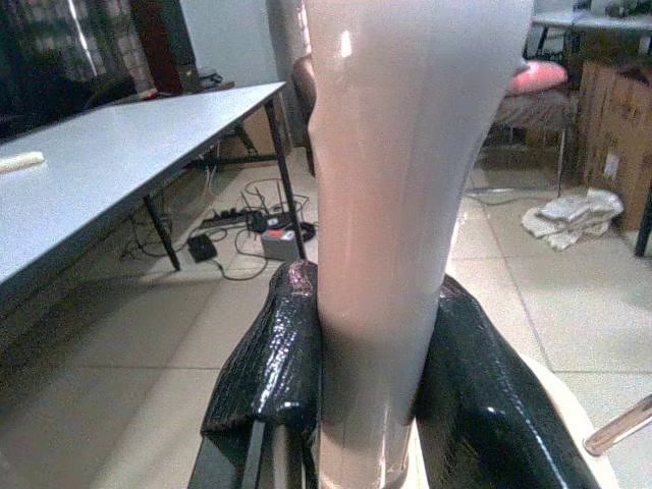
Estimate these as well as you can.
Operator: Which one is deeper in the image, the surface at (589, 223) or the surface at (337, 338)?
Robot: The farther one is the surface at (589, 223).
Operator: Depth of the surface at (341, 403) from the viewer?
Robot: It's about 78 millimeters away.
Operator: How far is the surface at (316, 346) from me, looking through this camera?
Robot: 65 millimeters or so.
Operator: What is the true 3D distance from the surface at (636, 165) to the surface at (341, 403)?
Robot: roughly 1544 millimeters
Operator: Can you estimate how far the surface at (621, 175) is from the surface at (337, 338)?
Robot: Roughly 1604 millimeters.
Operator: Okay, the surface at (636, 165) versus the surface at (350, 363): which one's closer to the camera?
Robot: That's the surface at (350, 363).
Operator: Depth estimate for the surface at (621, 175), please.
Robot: About 1336 millimeters from the camera.
